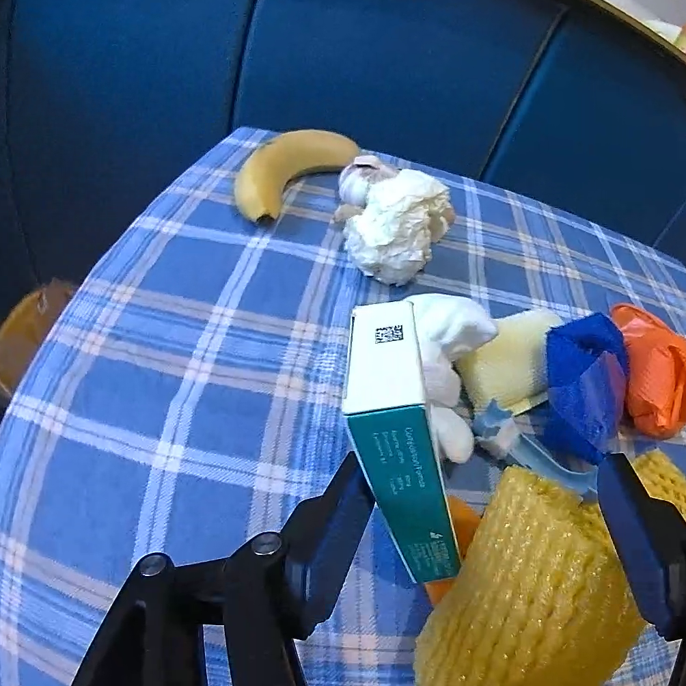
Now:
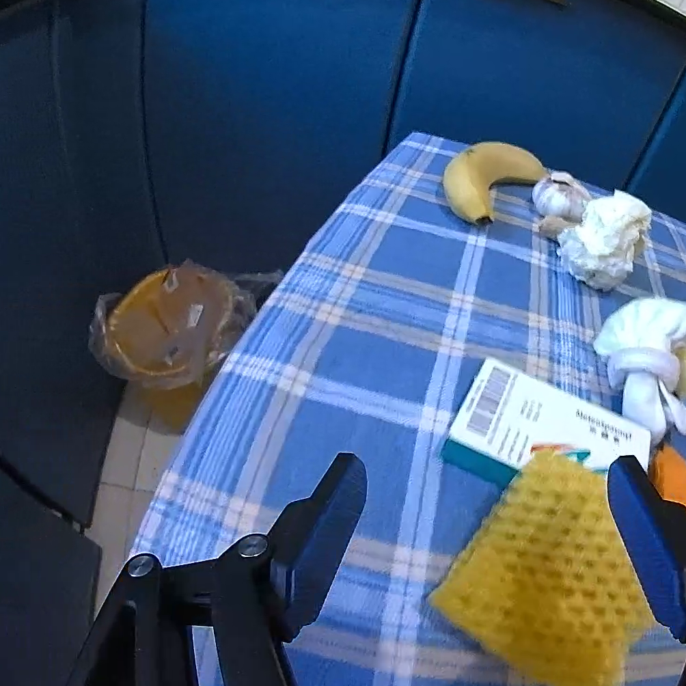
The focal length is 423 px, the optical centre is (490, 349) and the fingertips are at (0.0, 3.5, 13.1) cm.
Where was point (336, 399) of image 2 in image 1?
[85, 436]
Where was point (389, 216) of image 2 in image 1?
[175, 226]
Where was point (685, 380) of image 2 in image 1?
[477, 390]
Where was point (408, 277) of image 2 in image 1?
[173, 293]
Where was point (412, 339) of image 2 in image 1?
[161, 364]
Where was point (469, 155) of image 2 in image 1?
[265, 147]
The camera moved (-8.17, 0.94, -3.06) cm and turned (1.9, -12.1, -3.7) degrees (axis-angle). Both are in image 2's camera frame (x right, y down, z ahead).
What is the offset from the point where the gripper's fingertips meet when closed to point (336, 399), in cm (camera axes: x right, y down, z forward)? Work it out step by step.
Match in image 1: (85, 436)
Lens distortion: too large to triangulate
Depth by eye ≈ 17.9 cm
Right of the camera ≈ -6.9 cm
Down from the camera ≈ 2.2 cm
From the fingertips = (right, down, depth) - fingertips = (-6.9, 2.2, 17.9) - (0.0, 3.5, 13.1) = (-6.9, -1.3, 4.8) cm
Between the fingers? no
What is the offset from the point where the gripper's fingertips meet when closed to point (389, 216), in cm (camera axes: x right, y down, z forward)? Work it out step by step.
Match in image 1: (175, 226)
Lens distortion: too large to triangulate
Depth by eye ≈ 28.7 cm
Right of the camera ≈ -7.3 cm
Down from the camera ≈ -9.6 cm
From the fingertips = (right, down, depth) - fingertips = (-7.3, -9.6, 28.7) - (0.0, 3.5, 13.1) = (-7.3, -13.1, 15.6) cm
Between the fingers? no
